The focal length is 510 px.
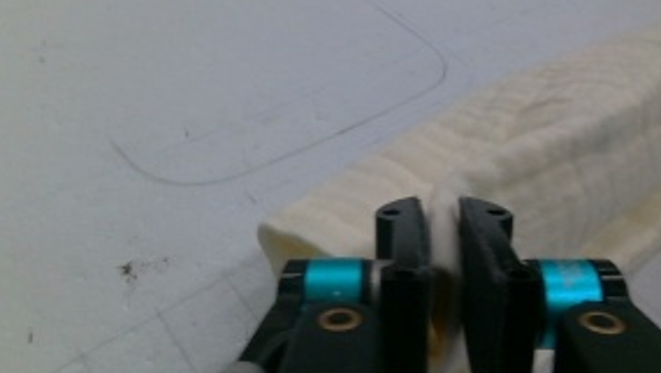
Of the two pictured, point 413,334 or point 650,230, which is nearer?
point 413,334

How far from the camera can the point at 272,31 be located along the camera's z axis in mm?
241

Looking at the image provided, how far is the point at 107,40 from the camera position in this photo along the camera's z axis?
0.226m

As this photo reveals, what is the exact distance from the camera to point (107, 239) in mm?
155

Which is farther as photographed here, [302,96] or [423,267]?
[302,96]

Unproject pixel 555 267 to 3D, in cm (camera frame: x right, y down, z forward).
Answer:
(3.6, 1.3, 7.6)

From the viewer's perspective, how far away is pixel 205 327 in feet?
0.447

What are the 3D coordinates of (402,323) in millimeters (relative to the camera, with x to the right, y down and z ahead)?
(11, 21, 75)

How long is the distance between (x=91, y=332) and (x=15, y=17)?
163 millimetres

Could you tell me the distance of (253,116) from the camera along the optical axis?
0.649ft

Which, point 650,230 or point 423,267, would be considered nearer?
point 423,267

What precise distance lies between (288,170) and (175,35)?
96mm

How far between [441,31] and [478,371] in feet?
0.685

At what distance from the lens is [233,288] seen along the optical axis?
0.145 metres

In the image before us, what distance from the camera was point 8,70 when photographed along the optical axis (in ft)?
0.680

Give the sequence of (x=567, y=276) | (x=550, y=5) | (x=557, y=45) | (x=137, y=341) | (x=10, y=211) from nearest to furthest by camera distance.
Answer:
(x=567, y=276) → (x=137, y=341) → (x=10, y=211) → (x=557, y=45) → (x=550, y=5)

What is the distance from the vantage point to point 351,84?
0.217 metres

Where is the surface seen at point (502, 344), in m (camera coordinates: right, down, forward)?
(0.026, 0.024, 0.073)

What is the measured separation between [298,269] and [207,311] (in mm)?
67

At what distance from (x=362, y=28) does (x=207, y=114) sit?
95 millimetres

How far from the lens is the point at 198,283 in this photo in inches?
5.73

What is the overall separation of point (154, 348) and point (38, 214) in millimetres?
60

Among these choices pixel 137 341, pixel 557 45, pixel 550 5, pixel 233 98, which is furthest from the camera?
pixel 550 5
